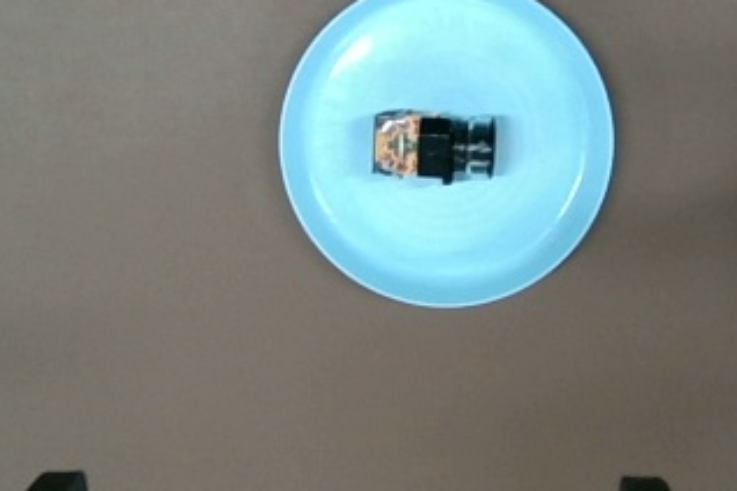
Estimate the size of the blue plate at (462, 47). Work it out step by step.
Real size ~ 18.7 cm
Edges: (329, 259), (565, 23)
Size in pixels = sqrt((565 - 329)**2 + (259 - 23)**2) = 334 px
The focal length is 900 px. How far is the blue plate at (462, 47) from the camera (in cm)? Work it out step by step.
Depth = focal length * real size / size in pixels = 900 * 18.7 / 334 = 50.4 cm
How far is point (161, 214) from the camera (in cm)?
53.6
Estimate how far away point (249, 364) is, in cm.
54.8
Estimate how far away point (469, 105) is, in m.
0.508
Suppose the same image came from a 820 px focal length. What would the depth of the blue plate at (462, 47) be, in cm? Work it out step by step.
Depth = focal length * real size / size in pixels = 820 * 18.7 / 334 = 45.9 cm
